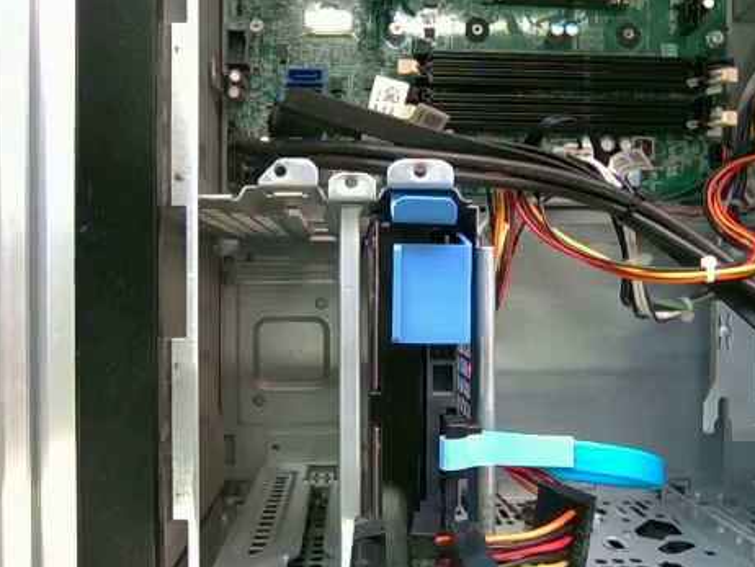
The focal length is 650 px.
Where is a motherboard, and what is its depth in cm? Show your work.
Pixel: (502, 10)
Edges: (227, 43), (724, 43)
Size in pixels = 724 - 227 = 497 px
Real size ≈ 24.1 cm
Depth = focal length · real size / size in pixels = 650 · 24.1 / 497 = 31.5 cm
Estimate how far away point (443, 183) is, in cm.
16.8
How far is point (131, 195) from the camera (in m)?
0.148
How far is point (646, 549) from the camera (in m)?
0.262
